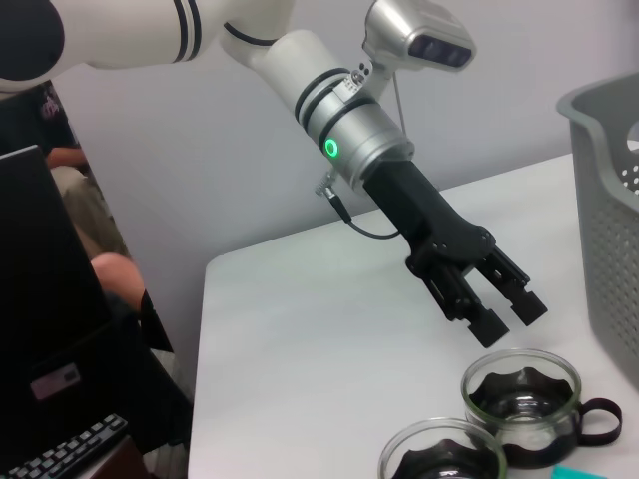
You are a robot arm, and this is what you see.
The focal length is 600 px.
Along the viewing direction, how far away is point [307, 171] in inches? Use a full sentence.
Point [307, 171] sits 32.3 inches from the camera.
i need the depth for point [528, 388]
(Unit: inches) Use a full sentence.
From the viewpoint of this photo, point [528, 388] is 17.1 inches away.
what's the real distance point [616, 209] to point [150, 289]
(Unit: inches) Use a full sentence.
Taking depth into account, point [616, 209] and point [150, 289] are 26.5 inches apart.
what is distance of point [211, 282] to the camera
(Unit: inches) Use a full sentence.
The distance from the camera to point [211, 282] is 29.7 inches.
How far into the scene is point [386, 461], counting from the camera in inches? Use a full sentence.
From the look of it, point [386, 461] is 15.9 inches from the camera.
